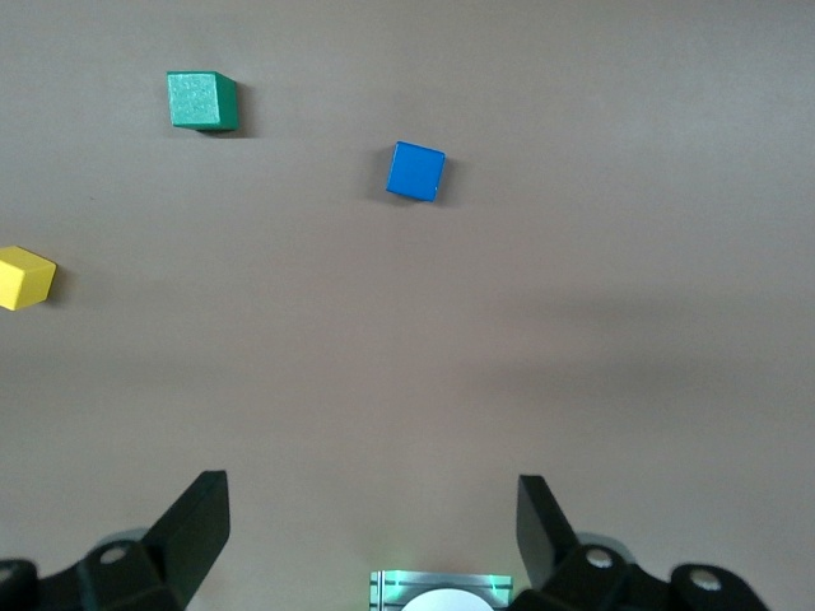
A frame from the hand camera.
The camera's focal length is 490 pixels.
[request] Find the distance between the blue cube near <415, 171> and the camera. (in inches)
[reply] 19.3 in
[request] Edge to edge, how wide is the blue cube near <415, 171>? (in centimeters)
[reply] 5.3 cm
